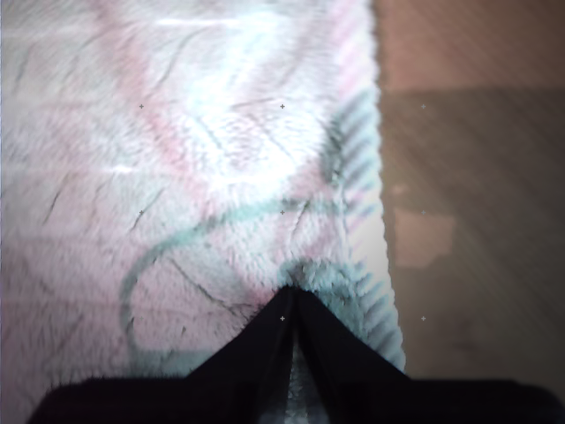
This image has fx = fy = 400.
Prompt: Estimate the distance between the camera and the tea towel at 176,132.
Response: 12.6 centimetres.

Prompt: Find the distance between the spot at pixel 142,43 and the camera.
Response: 12.2 centimetres.

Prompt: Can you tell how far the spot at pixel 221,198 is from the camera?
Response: 12.8 centimetres.

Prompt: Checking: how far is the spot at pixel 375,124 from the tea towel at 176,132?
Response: 6.1 centimetres.

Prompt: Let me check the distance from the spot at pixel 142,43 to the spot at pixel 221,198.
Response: 5.2 centimetres.

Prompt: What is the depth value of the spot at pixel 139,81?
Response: 12.3 centimetres.

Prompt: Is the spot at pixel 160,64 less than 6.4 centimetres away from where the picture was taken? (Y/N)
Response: N.

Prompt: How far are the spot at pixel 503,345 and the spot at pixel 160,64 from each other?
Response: 13.9 centimetres.

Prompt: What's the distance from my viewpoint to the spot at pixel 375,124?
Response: 12.0 centimetres.

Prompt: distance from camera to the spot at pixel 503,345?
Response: 12.7 centimetres.

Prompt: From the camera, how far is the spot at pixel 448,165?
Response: 11.9 centimetres.

